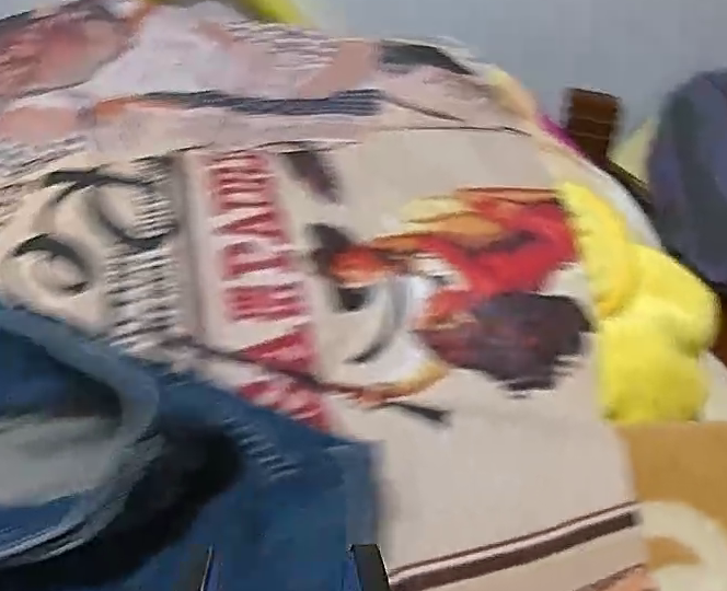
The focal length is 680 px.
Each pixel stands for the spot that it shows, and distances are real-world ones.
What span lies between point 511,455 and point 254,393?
0.395ft

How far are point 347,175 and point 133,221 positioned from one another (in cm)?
14.6

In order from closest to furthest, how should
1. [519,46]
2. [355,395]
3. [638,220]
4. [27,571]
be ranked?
[27,571]
[355,395]
[638,220]
[519,46]

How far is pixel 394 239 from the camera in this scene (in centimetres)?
39.9

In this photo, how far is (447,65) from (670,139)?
0.86 m

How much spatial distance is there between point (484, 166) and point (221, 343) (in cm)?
25.9

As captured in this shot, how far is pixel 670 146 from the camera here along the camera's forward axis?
4.270 ft

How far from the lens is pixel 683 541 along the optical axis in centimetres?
25.6

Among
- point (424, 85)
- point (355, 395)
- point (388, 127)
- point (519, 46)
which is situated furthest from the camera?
point (519, 46)

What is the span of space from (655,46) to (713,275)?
1.687ft

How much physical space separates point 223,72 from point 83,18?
0.18m

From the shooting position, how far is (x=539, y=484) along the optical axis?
27.9 cm

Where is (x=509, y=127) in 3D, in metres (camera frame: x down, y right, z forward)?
(-0.147, 0.128, 0.566)

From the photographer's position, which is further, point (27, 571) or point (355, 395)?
point (355, 395)

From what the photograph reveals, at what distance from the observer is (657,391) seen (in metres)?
0.34

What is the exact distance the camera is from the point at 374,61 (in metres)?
0.64

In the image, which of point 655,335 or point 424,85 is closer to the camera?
point 655,335

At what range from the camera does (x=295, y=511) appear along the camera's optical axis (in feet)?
0.75

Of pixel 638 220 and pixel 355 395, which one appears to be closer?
pixel 355 395

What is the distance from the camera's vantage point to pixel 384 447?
28.7 centimetres

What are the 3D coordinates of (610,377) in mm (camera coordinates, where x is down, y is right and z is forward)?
(40, 133, 344)

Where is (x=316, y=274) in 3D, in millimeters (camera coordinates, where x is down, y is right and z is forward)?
(-12, -25, 362)

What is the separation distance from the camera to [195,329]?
0.32 m
